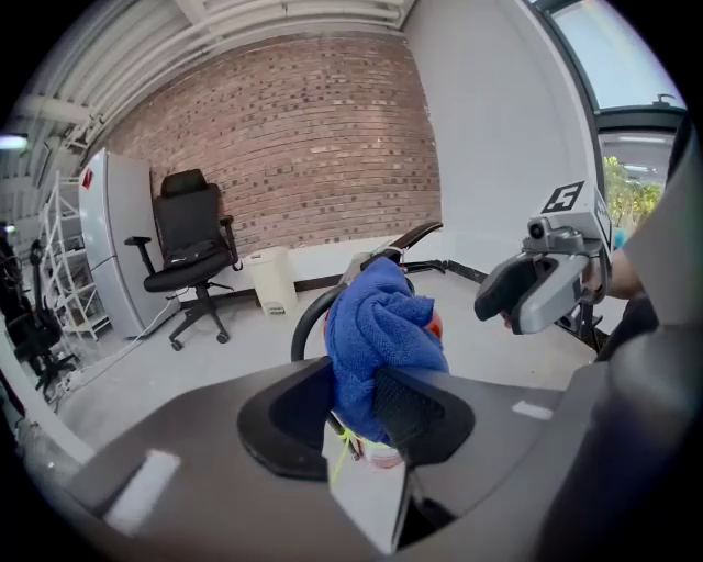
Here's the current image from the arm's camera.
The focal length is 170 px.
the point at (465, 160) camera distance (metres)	0.91
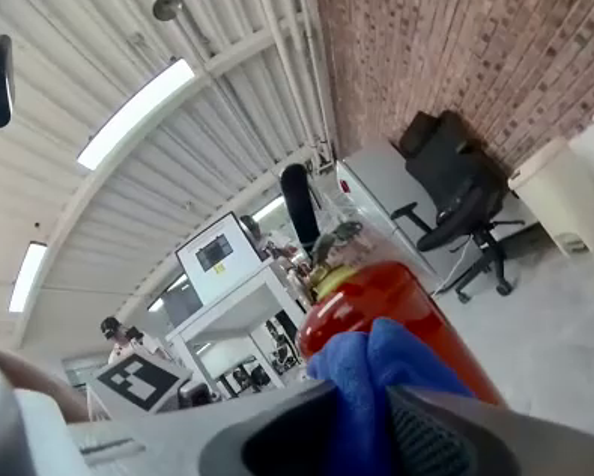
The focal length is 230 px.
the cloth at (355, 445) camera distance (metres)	0.07
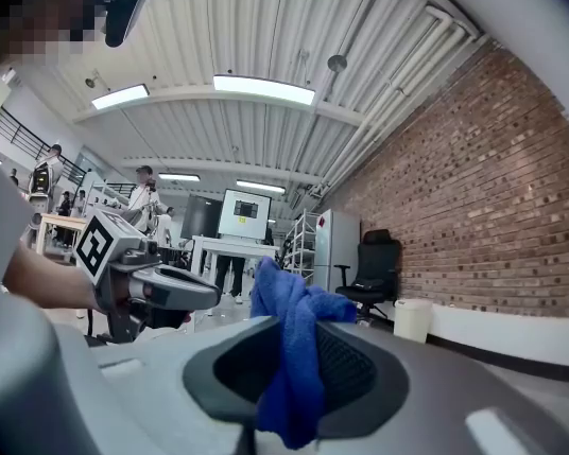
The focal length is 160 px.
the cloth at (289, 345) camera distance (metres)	0.09
